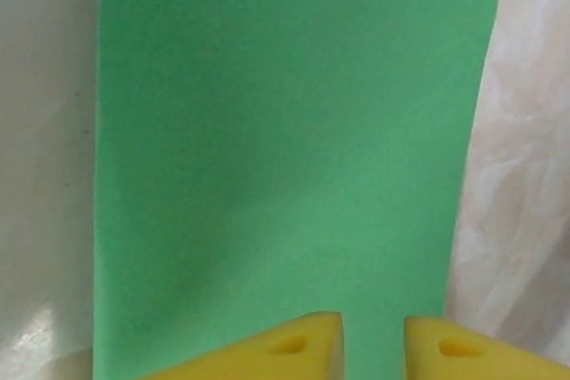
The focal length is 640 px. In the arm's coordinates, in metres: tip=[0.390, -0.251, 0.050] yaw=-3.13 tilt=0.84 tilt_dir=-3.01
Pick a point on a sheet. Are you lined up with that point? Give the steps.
Sheet: pixel (299, 47)
Where the gripper would land if it went straight down: (237, 260)
Error right in the image ≈ 0.015 m
Error up in the image ≈ 0.037 m
Image right, in the arm's axes = (cos(yaw), sin(yaw)) = (cos(-3.13), sin(-3.13)) = (-1.000, -0.012)
Image up, in the arm's axes = (-sin(yaw), cos(yaw)) = (0.012, -1.000)
Move = error right × image right + error up × image up = 0.015 × (-1.000, -0.012) + 0.037 × (0.012, -1.000) = (-0.015, -0.037) m
New position = tip + move = (0.390, -0.251) + (-0.015, -0.037) = (0.375, -0.288) m
Length of the move = √((-0.015)² + (-0.037)²) = 0.040 m
Lined up (within 0.02 m)? 0.040 ≥ 0.02, so no
